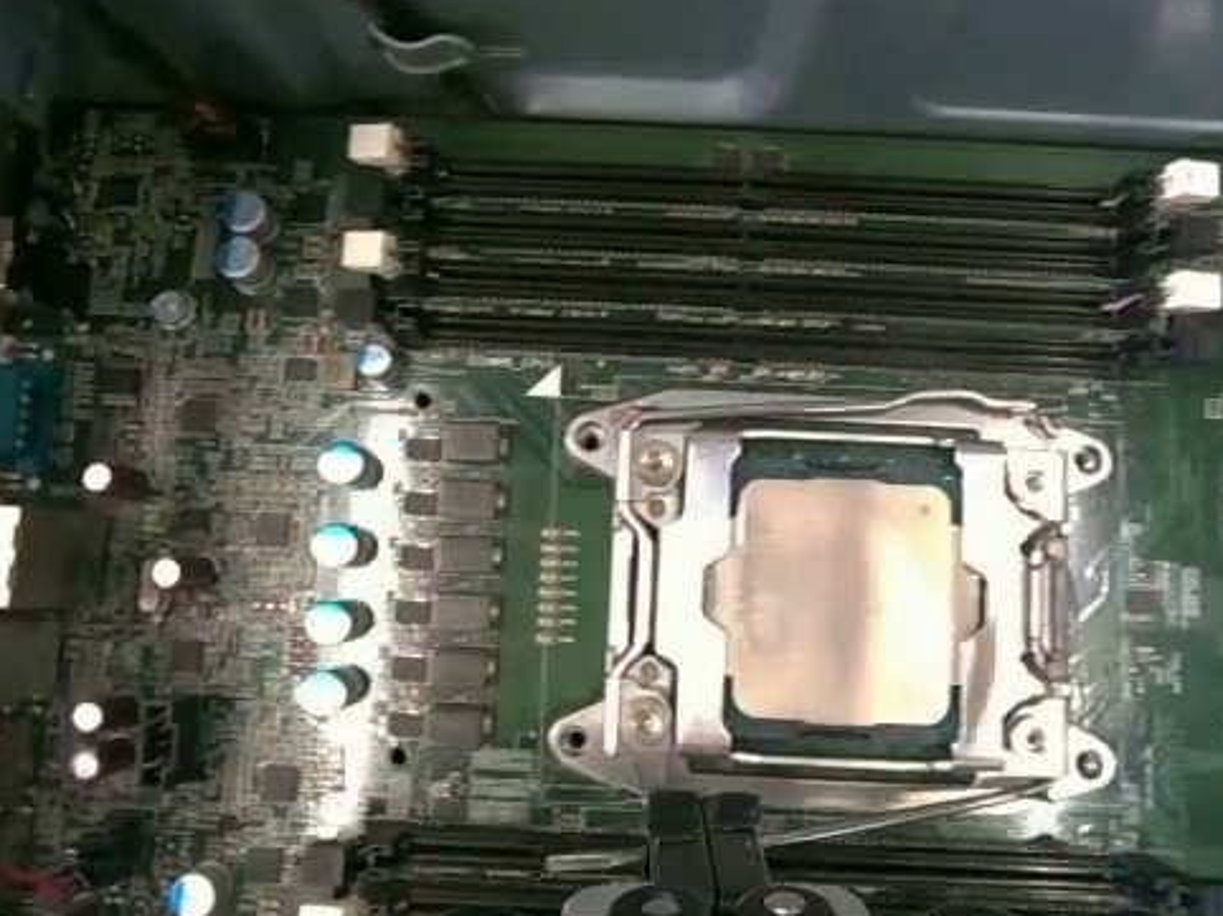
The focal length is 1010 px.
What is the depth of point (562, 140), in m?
0.196
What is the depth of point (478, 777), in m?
0.183
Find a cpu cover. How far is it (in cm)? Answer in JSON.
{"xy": [683, 589], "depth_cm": 18.1}
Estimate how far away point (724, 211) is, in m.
0.194
